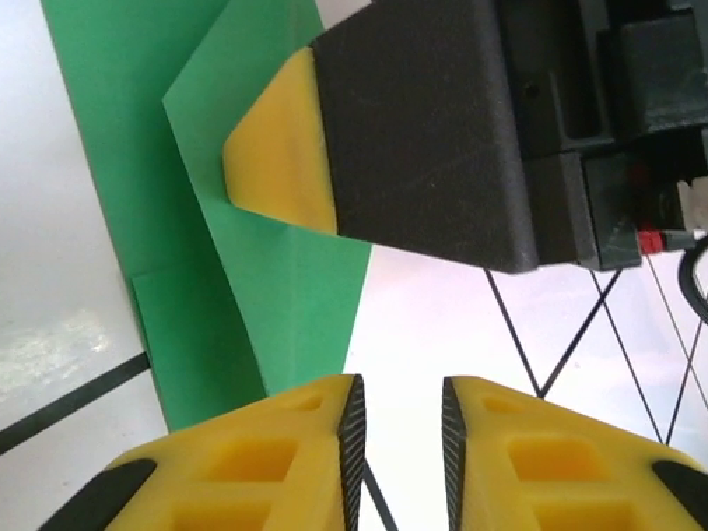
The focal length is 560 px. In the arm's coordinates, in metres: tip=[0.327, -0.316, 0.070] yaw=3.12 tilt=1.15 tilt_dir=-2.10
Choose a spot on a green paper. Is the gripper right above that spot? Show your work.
Green paper: at (301, 315)
Where the gripper would land: (212, 419)
Gap right in the picture ≈ 0.022 m
Gap up in the picture ≈ 0.028 m
Picture right, in the arm's axes = (cos(yaw), sin(yaw)) = (cos(3.12), sin(3.12)) = (-1.000, 0.022)
Picture up, in the arm's axes = (-sin(yaw), cos(yaw)) = (-0.022, -1.000)
Move = gap right × picture right + gap up × picture up = 0.022 × (-1.000, 0.022) + 0.028 × (-0.022, -1.000) = (-0.023, -0.028) m
Goal = tip + move = (0.327, -0.316) + (-0.023, -0.028) = (0.304, -0.344) m
Length of the move = √((-0.023)² + (-0.028)²) = 0.036 m
Lined up (within 0.02 m)? 0.036 ≥ 0.02, so no
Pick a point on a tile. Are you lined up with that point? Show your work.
Tile: at (42, 322)
Where the gripper would land: (212, 419)
Gap right in the picture ≈ -0.041 m
Gap up in the picture ≈ 0.015 m
Picture right, in the arm's axes = (cos(yaw), sin(yaw)) = (cos(3.12), sin(3.12)) = (-1.000, 0.022)
Picture up, in the arm's axes = (-sin(yaw), cos(yaw)) = (-0.022, -1.000)
Move = gap right × picture right + gap up × picture up = -0.041 × (-1.000, 0.022) + 0.015 × (-0.022, -1.000) = (0.041, -0.016) m
Goal = tip + move = (0.327, -0.316) + (0.041, -0.016) = (0.368, -0.332) m
Length of the move = √(0.041² + (-0.016)²) = 0.044 m
Lined up (within 0.02 m)? 0.044 ≥ 0.02, so no
